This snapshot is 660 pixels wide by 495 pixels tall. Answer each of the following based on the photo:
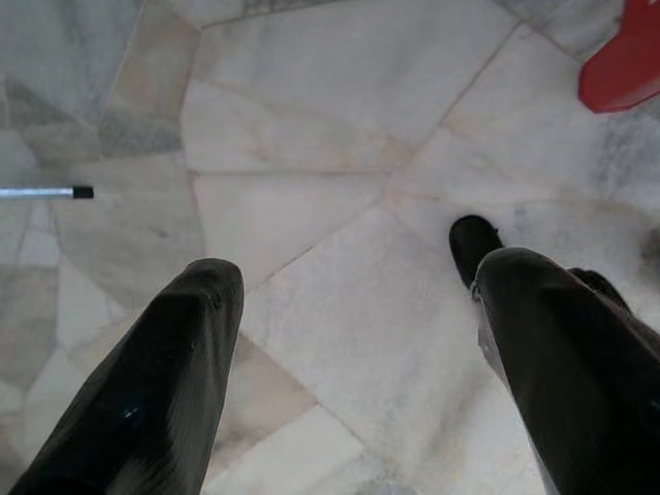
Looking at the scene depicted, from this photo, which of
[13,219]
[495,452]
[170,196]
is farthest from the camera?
[13,219]

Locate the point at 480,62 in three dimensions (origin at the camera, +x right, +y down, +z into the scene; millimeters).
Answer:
(202, -261, 581)

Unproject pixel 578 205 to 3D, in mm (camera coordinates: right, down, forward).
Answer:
(337, -60, 579)

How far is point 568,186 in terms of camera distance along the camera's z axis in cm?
57.8

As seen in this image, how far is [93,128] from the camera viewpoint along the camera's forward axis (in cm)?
72.9

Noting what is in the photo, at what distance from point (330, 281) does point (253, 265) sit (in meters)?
0.132

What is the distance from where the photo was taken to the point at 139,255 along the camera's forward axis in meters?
0.738

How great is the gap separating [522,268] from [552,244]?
1.873ft

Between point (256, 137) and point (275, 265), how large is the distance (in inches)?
8.09

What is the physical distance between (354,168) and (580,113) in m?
0.318

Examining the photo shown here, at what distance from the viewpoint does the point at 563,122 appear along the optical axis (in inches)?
22.45

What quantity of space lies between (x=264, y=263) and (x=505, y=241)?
0.371m

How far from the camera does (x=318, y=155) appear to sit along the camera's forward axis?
64.1 centimetres

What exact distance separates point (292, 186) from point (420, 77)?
24.7 cm

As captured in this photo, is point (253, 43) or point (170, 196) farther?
point (170, 196)

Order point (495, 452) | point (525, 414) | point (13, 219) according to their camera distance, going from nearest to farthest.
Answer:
1. point (525, 414)
2. point (495, 452)
3. point (13, 219)

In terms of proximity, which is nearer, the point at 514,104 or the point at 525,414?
the point at 525,414

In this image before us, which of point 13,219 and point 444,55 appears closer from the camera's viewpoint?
point 444,55

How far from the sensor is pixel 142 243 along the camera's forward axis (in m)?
0.733

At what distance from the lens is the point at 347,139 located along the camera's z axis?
629 millimetres

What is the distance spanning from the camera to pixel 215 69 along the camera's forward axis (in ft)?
2.160

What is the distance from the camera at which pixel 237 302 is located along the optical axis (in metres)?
0.097

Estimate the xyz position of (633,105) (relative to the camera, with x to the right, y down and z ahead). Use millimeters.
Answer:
(377, -181, 526)
